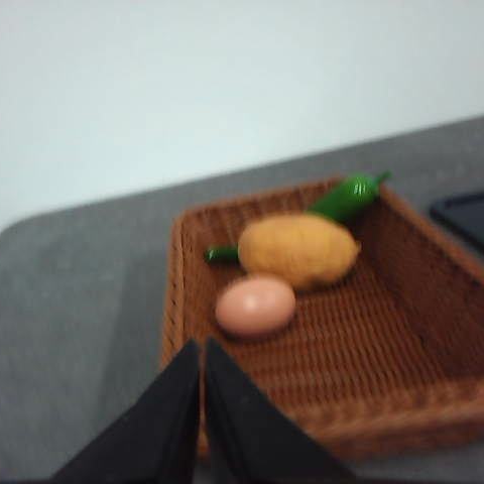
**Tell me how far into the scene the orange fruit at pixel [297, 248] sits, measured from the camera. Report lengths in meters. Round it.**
0.35 meters from the camera.

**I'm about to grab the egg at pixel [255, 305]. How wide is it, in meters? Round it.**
0.06 meters wide.

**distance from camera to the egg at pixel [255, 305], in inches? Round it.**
The depth is 13 inches.

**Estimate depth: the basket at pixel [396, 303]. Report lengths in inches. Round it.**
Its depth is about 13 inches.

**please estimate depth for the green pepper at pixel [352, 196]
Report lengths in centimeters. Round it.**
It's about 40 centimeters away.

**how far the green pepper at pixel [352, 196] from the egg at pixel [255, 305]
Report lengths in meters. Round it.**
Close to 0.15 meters.

